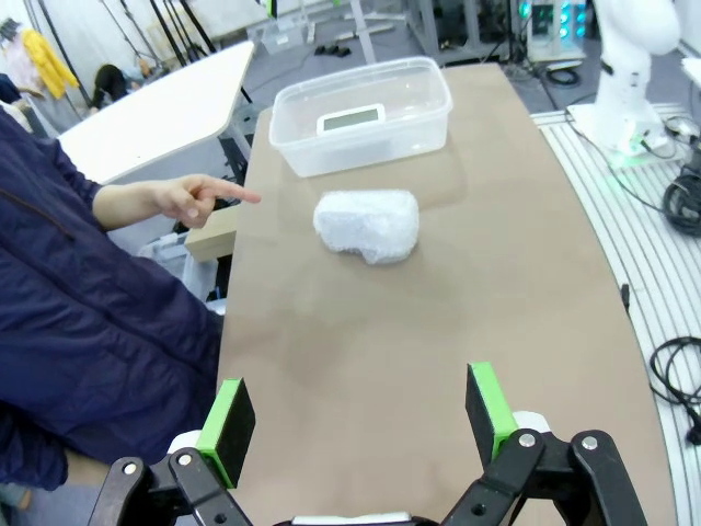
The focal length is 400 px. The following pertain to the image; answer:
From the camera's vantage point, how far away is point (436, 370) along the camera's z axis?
491mm

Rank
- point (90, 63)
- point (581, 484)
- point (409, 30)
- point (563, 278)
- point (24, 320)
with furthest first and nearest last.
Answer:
point (90, 63) → point (409, 30) → point (563, 278) → point (24, 320) → point (581, 484)

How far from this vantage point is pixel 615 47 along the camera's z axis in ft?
1.961

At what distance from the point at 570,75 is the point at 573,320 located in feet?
7.924

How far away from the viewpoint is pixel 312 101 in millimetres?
775

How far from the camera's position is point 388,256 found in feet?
1.901

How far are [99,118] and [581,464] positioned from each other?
1799 mm

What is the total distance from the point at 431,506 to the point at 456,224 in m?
0.410

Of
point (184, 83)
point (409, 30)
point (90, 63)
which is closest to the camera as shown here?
point (184, 83)

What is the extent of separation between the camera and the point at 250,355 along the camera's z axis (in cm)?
56.6

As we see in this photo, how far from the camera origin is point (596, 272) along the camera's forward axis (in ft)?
1.653

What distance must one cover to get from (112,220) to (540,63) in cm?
274.6

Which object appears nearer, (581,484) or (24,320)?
(581,484)

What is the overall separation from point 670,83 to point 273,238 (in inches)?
110.02

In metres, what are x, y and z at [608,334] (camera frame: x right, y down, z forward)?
(0.341, 0.088, 0.453)

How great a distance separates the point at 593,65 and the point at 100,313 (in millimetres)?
3037

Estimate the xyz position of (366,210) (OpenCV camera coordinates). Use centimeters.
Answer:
(1.8, -8.1, 55.5)

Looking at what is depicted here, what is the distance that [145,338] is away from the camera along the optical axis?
0.570 meters

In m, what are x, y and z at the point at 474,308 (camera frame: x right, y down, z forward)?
(0.165, 0.054, 0.524)

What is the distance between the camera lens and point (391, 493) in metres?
0.419

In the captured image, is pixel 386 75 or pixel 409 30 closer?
pixel 386 75

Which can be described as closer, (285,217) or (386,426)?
(386,426)

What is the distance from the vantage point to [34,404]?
388 mm
